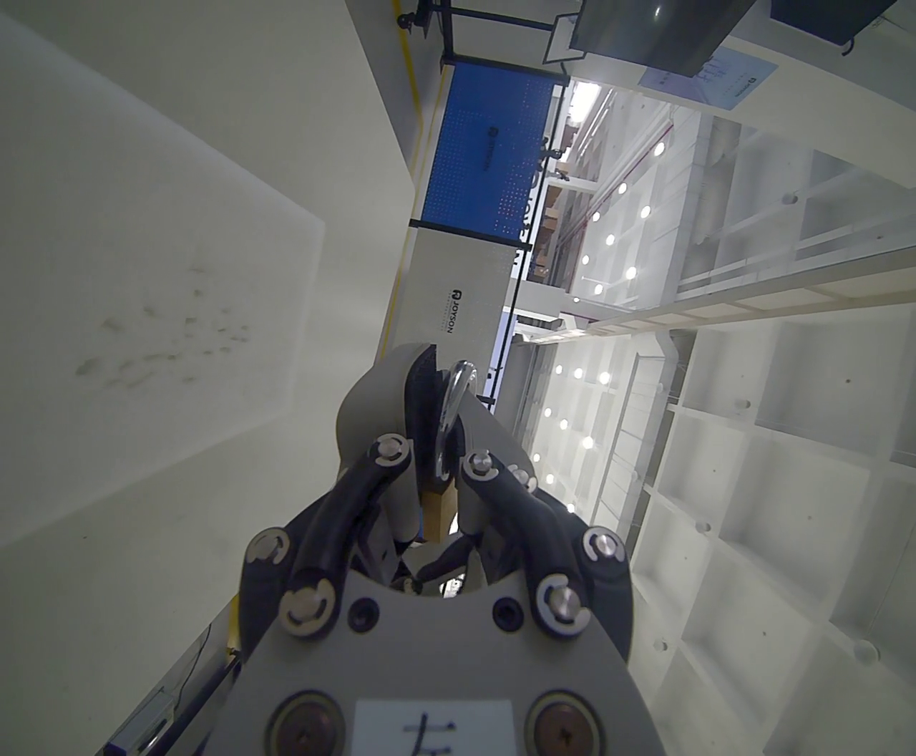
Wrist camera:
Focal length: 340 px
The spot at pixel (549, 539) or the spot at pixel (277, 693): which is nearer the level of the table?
the spot at pixel (277, 693)
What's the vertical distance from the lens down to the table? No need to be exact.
17 centimetres
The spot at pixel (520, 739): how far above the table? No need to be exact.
19 centimetres
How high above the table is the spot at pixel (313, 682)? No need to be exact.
16 centimetres
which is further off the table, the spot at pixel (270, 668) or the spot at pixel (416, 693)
the spot at pixel (416, 693)
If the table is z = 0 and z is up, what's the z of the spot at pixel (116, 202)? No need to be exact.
0 centimetres
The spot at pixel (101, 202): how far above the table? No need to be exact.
0 centimetres
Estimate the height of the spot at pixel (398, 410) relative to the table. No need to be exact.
15 centimetres
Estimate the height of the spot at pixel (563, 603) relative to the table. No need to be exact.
20 centimetres
